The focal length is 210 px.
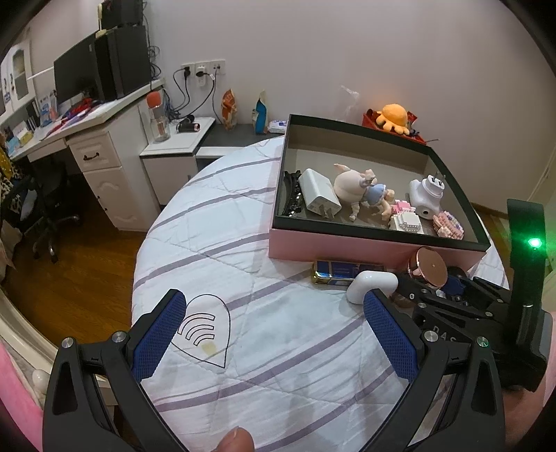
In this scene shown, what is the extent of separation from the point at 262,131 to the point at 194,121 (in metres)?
0.41

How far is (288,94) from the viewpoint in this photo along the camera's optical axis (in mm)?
980

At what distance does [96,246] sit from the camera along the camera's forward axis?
3.348 ft

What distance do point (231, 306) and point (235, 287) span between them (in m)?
0.02

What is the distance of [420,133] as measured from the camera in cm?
102.8

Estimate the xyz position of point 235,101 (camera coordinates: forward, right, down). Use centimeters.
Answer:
(102.2, -20.9, -70.7)

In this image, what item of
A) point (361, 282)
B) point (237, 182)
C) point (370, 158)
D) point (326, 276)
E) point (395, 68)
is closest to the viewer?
point (361, 282)

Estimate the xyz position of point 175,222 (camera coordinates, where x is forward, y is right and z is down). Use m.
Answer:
(0.238, -0.117, -0.008)

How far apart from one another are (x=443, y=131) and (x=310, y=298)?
4.992 ft

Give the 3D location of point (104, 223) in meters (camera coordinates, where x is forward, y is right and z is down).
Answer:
(1.133, -1.147, -0.038)

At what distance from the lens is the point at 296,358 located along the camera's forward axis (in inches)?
6.03

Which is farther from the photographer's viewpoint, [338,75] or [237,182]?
[338,75]

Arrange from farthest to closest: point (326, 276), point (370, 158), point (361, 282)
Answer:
1. point (370, 158)
2. point (326, 276)
3. point (361, 282)

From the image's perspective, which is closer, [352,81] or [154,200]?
[352,81]

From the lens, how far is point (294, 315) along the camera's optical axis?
0.18m

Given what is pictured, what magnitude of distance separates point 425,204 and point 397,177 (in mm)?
99

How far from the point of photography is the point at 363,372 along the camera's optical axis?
0.14 meters

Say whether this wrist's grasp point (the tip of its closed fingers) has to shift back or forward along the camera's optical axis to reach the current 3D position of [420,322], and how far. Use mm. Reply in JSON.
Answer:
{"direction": "back", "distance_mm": 19}

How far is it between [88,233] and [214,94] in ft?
4.04

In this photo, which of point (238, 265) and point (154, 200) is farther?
point (154, 200)

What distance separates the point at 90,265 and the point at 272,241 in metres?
1.35

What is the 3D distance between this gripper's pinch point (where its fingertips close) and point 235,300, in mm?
70

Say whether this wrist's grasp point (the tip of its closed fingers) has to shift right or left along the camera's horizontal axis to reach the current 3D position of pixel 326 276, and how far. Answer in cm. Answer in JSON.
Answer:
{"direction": "right", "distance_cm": 5.0}

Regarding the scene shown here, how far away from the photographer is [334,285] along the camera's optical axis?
0.656 feet

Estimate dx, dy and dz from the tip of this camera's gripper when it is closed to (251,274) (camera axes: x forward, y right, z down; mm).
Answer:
(72, -20, 9)

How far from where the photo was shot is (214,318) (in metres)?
0.17

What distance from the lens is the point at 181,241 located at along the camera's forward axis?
220 mm
